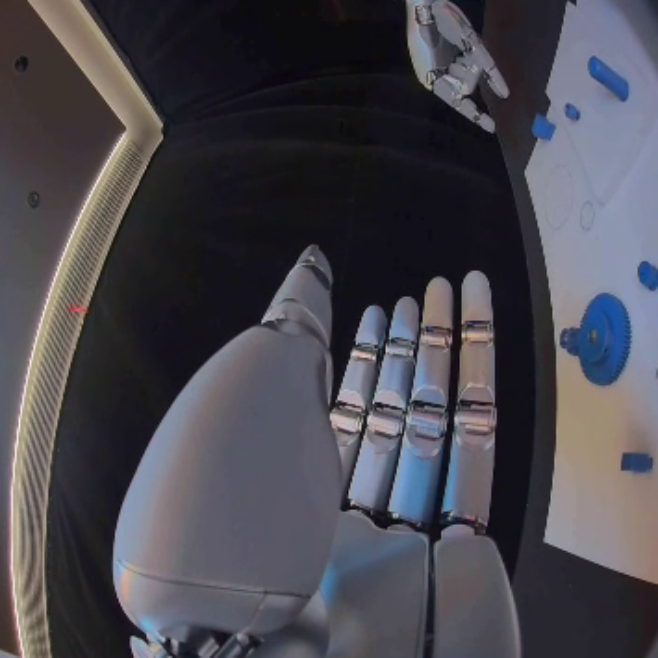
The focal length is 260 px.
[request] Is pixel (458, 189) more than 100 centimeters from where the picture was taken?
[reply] no
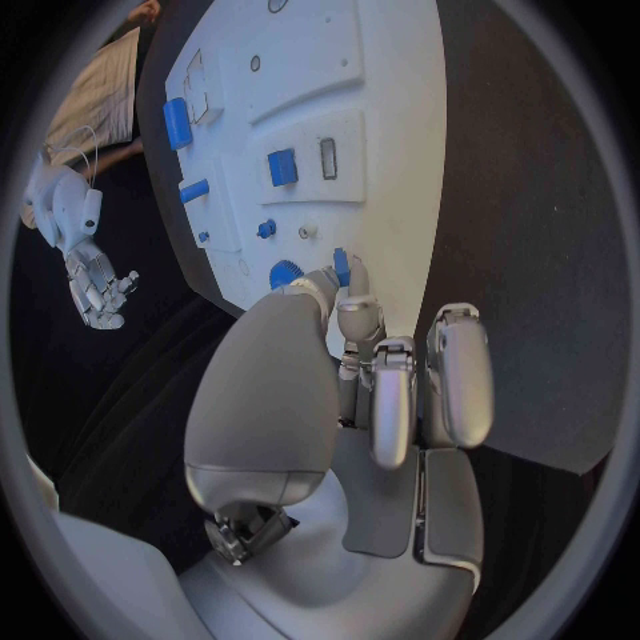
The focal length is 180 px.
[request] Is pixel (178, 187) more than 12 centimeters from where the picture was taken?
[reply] yes
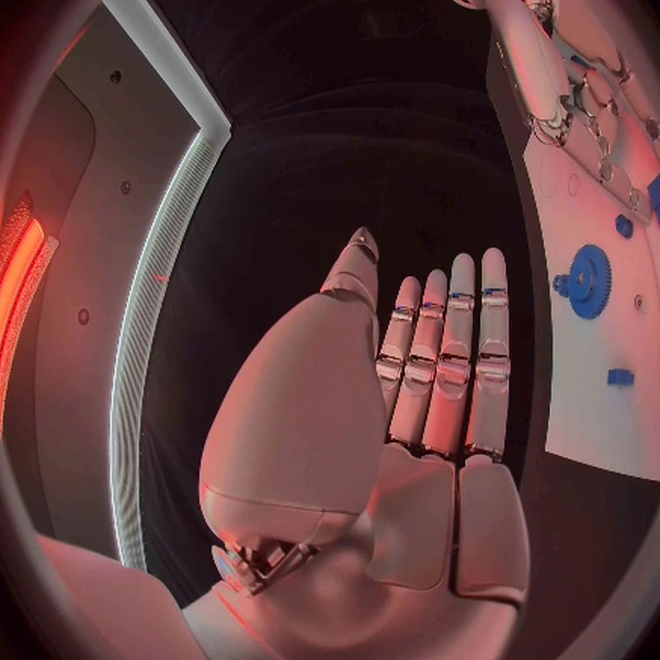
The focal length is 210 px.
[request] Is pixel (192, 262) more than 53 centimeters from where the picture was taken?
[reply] yes
